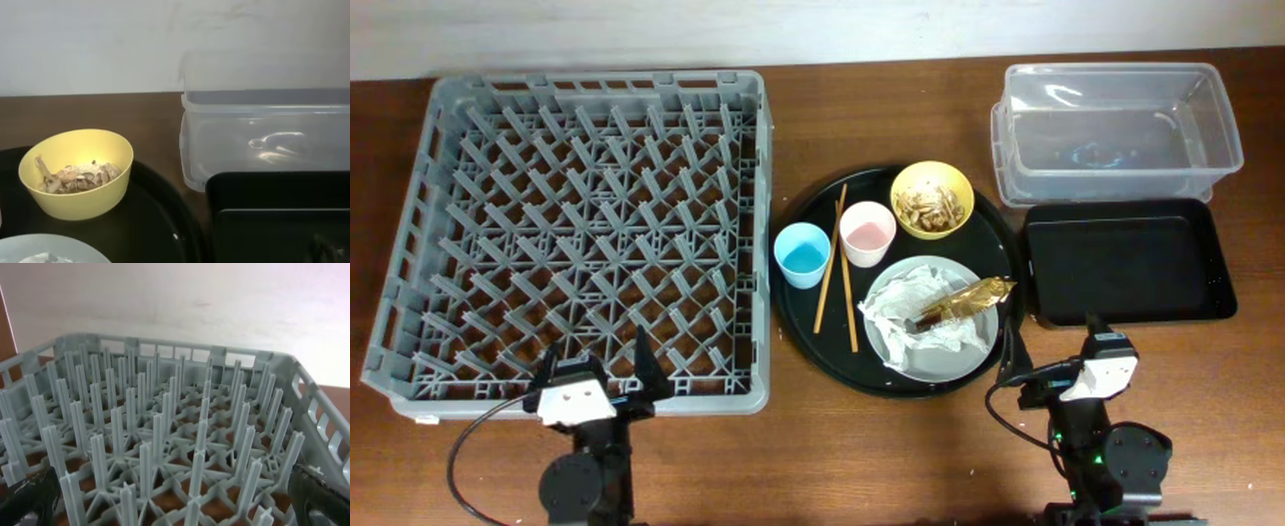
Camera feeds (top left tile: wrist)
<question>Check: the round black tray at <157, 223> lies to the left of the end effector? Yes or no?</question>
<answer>no</answer>
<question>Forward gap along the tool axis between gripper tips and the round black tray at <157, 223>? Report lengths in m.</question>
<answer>Looks like 0.189 m.</answer>
